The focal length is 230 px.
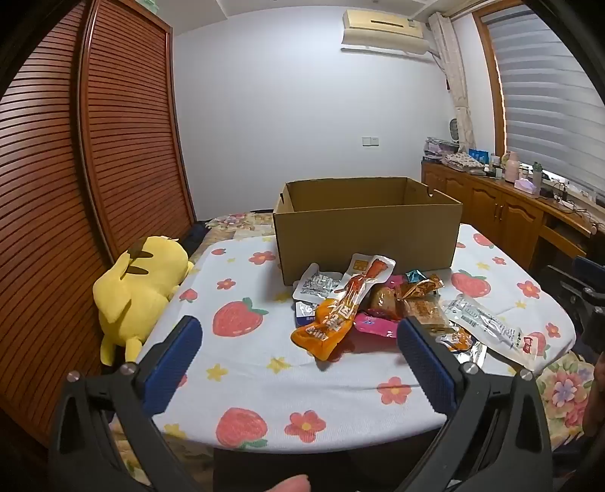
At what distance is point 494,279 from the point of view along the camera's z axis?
12.18 inches

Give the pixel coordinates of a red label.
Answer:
[529, 345]

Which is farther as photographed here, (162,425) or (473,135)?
(473,135)

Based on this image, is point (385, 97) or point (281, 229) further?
point (385, 97)

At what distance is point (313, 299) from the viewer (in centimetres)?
31.1

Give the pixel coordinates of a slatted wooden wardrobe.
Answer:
(94, 151)

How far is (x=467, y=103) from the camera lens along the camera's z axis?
1445 mm

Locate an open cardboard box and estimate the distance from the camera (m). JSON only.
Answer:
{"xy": [366, 231], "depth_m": 0.328}

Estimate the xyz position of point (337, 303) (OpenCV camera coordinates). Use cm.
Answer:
(4.8, 6.7, 28.9)

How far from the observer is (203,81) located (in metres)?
1.662

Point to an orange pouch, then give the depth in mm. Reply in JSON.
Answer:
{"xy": [332, 322], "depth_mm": 257}

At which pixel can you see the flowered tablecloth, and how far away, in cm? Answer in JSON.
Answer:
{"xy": [257, 371], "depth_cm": 23.0}

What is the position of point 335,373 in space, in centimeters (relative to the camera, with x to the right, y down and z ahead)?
(3.8, 13.0, 22.1)

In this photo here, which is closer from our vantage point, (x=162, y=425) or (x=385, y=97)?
(x=162, y=425)

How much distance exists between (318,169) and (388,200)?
1770 mm

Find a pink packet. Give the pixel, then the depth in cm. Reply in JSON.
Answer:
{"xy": [378, 324], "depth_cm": 24.5}

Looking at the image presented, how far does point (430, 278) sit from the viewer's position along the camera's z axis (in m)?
0.282

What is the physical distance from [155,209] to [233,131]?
1417 mm

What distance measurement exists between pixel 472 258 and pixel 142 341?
2.751ft

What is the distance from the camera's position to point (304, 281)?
0.335 meters

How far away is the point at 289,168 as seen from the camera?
7.072 ft

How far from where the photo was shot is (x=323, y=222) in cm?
32.2

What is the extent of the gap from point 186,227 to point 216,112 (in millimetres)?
1349
